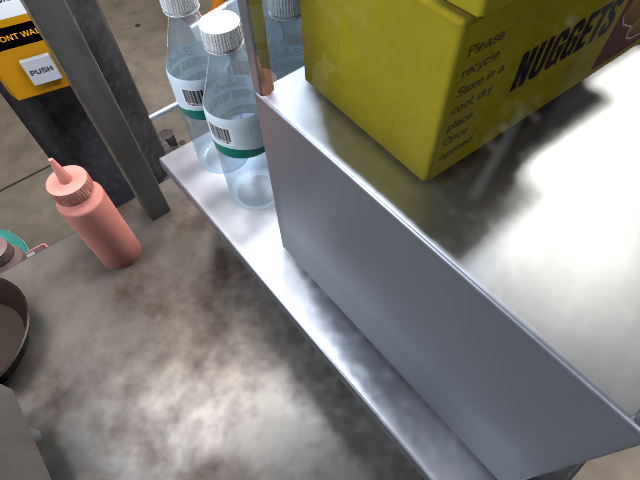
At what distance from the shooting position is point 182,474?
519 millimetres

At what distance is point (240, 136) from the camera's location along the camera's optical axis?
0.410m

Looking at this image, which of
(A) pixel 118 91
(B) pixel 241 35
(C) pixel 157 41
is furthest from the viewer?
(C) pixel 157 41

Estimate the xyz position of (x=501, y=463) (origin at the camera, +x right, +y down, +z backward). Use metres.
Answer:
(0.131, 0.161, -0.330)

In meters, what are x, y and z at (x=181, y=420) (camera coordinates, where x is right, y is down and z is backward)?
(-0.167, 0.218, -0.551)

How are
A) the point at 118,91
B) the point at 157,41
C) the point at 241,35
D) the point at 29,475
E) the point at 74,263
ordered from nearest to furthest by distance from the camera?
the point at 241,35, the point at 29,475, the point at 74,263, the point at 118,91, the point at 157,41

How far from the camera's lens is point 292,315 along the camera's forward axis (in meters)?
0.439

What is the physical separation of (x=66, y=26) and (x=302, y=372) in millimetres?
462

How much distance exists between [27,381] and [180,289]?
0.217 meters

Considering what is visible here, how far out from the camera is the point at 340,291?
40.6 centimetres

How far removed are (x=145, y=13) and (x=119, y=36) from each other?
245 mm

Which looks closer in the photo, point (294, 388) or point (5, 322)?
point (294, 388)

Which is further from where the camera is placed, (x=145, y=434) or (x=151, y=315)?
(x=151, y=315)

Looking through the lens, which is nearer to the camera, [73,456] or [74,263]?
[73,456]

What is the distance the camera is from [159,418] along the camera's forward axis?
55.3 centimetres

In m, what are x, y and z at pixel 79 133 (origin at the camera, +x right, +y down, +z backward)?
(-0.489, -0.216, -0.929)

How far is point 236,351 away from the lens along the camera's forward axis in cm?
59.6

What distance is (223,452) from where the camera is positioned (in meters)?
0.531

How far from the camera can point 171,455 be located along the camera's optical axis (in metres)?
0.531

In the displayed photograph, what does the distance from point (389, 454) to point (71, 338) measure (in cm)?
43.7

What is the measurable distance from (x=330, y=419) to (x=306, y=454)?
0.156ft

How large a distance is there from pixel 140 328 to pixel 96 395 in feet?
0.313

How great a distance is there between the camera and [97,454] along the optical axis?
53.4cm
